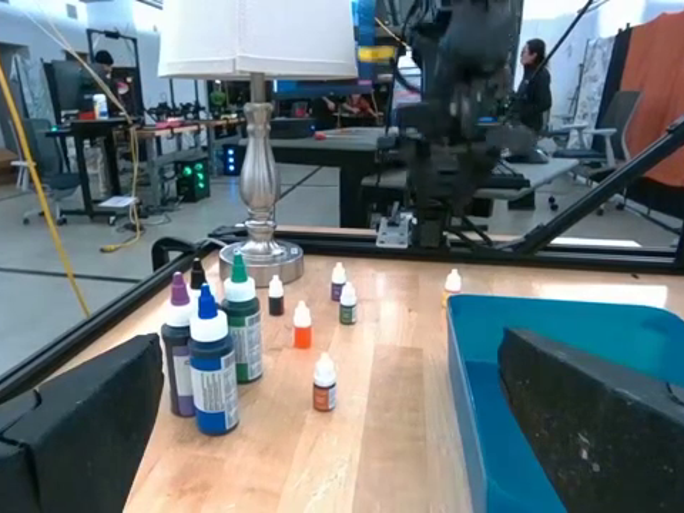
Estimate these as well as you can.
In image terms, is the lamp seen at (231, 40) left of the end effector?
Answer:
Yes
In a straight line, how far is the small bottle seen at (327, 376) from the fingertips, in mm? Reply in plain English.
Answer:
Measured from the fingertips, the small bottle seen at (327, 376) is 286 millimeters away.
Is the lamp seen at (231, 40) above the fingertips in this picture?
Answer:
Yes.
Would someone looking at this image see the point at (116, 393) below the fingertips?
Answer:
Yes.
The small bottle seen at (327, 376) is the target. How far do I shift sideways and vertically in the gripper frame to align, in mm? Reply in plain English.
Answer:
To center the small bottle seen at (327, 376) on the tool axis, the gripper moves 24 millimeters right and 166 millimeters down.
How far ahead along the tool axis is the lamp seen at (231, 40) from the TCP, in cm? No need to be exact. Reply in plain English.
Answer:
The approach depth from the fingertips to the lamp seen at (231, 40) is about 42 centimeters.
